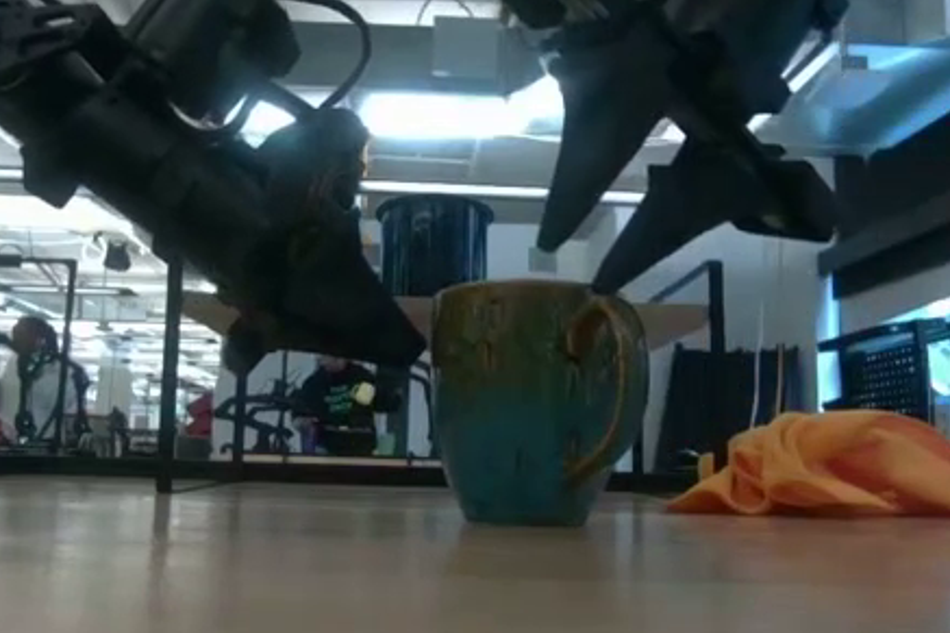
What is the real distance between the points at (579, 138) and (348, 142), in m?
0.10
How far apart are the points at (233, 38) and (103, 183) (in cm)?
9.8
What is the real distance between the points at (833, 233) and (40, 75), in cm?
38.2
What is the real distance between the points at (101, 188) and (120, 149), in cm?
2.6
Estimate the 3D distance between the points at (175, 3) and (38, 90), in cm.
8.0
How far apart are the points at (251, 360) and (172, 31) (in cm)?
17.3
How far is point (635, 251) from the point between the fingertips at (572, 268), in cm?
2.8
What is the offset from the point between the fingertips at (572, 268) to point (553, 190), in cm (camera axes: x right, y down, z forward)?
-1.0, -3.1, -0.9
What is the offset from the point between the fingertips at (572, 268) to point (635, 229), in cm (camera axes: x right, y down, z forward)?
2.9, -1.9, 0.9
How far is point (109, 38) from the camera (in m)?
0.35
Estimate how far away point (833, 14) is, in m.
0.28
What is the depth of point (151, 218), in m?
0.36
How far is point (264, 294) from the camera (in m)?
0.38
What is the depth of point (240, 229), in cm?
34.8
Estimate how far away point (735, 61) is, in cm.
27.1
